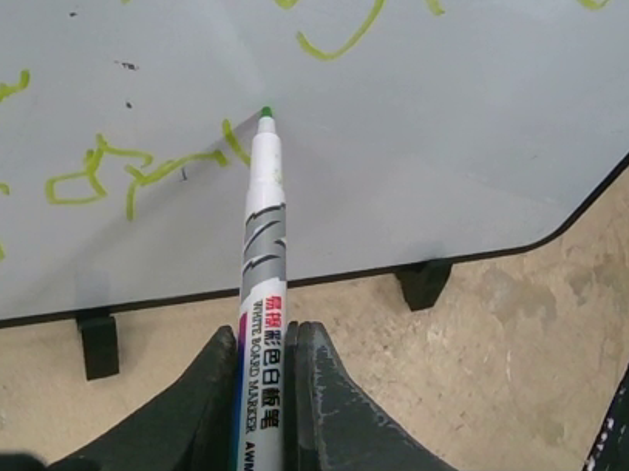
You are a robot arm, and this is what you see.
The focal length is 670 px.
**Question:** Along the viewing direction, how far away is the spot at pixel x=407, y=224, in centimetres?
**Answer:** 26.9 cm

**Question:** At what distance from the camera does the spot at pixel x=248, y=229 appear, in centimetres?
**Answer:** 15.5 cm

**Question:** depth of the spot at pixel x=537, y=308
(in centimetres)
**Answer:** 35.0 cm

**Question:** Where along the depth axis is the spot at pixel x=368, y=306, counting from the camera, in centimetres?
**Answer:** 31.9 cm

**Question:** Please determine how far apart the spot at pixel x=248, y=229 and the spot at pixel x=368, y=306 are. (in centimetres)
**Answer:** 17.3 cm

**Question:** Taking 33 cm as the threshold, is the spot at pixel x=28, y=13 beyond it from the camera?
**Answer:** no

